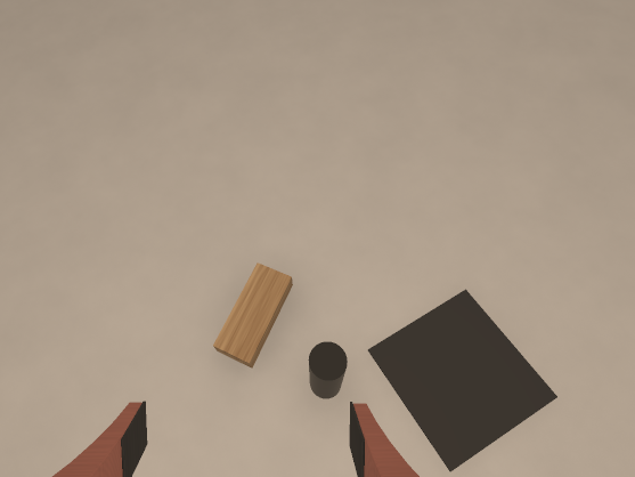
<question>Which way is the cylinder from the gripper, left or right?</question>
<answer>Right.</answer>
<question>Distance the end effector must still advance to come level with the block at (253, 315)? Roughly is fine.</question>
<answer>234 millimetres.</answer>
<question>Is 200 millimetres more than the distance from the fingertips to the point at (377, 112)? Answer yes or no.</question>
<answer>No.</answer>
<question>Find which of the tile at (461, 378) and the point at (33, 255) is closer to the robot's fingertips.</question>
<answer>The tile at (461, 378).</answer>
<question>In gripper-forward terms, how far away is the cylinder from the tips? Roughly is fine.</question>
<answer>149 millimetres.</answer>
